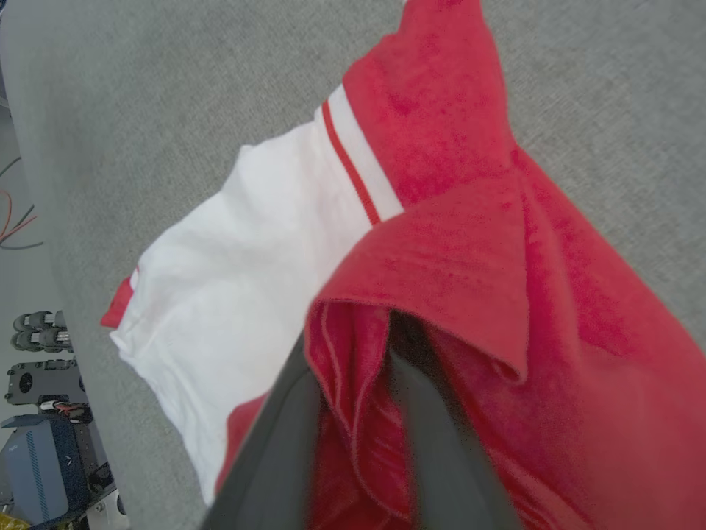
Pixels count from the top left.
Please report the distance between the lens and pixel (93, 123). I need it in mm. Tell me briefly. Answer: Somewhere near 210 millimeters.
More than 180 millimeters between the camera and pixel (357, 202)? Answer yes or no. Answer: No.
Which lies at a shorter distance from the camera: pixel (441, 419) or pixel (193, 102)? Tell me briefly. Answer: Closer: pixel (441, 419)
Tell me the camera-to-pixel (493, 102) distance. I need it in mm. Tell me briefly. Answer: Around 104 millimeters.
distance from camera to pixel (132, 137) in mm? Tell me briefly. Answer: Maybe 192 millimeters.
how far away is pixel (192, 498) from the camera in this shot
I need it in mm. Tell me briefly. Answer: About 146 millimeters from the camera.
